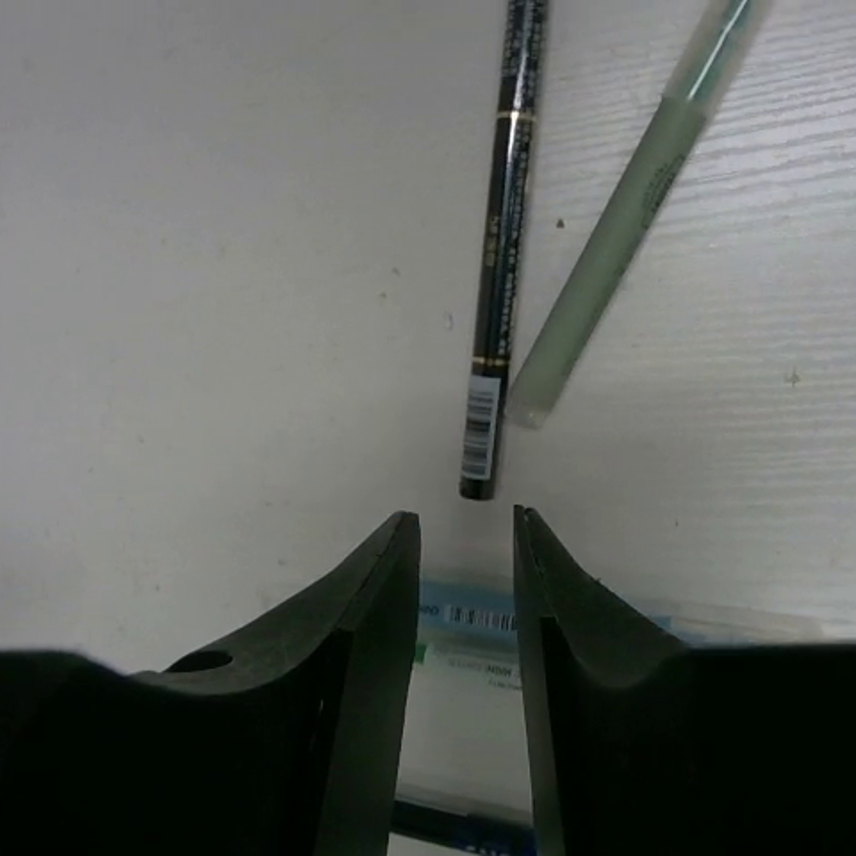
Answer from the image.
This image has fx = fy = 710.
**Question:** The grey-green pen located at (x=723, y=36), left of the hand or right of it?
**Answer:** Right.

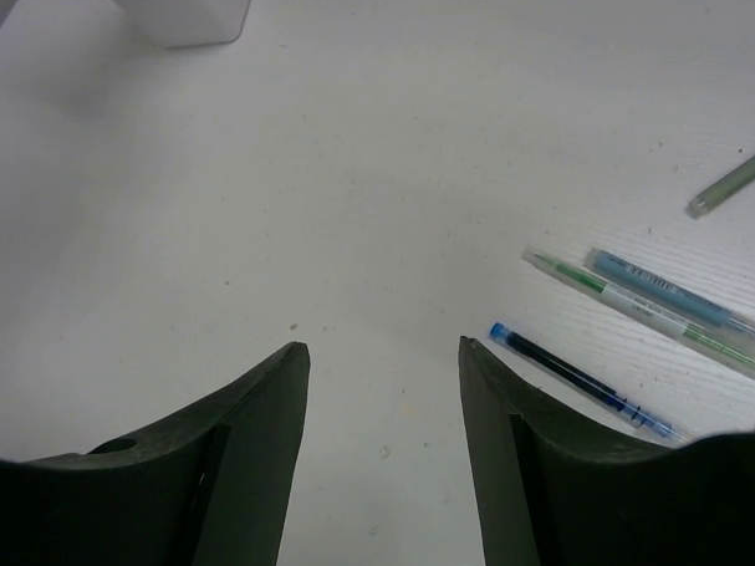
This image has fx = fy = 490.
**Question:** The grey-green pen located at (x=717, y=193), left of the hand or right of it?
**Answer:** Right.

